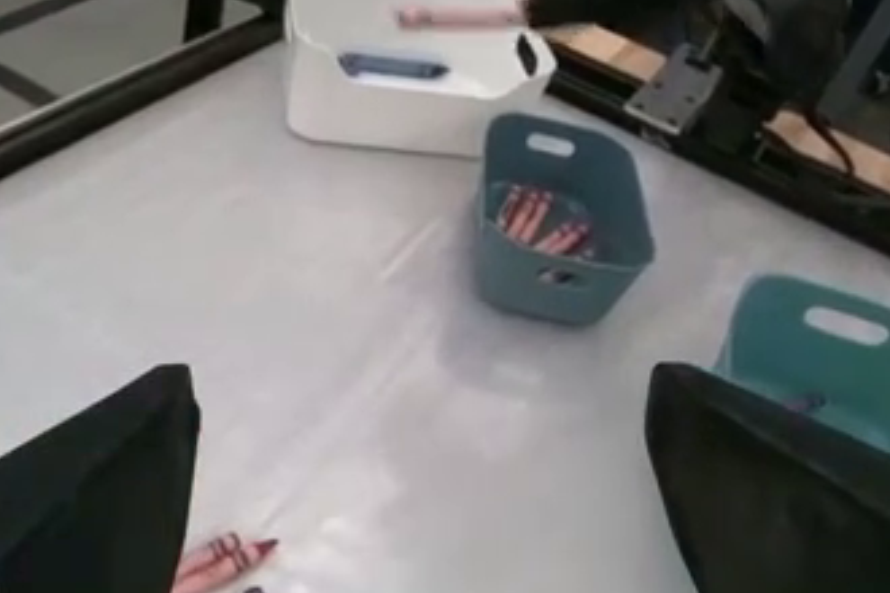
Q: How far forward along the approach axis does the pink crayon at (x=200, y=583) sit relative to the gripper's fingertips (inches)?
A: To be level with the pink crayon at (x=200, y=583), the gripper must still advance 8.2 in.
Q: Should the end effector go left or right so it's aligned with the pink crayon at (x=200, y=583)?
A: The pink crayon at (x=200, y=583) lies to the gripper's left.
Q: Robot, how far up or down in your own frame do you need to shift to line up with the pink crayon at (x=200, y=583) (inches)?
A: The TCP, moving up or down in the tool frame to center on the pink crayon at (x=200, y=583), needs to go 8.1 in down.
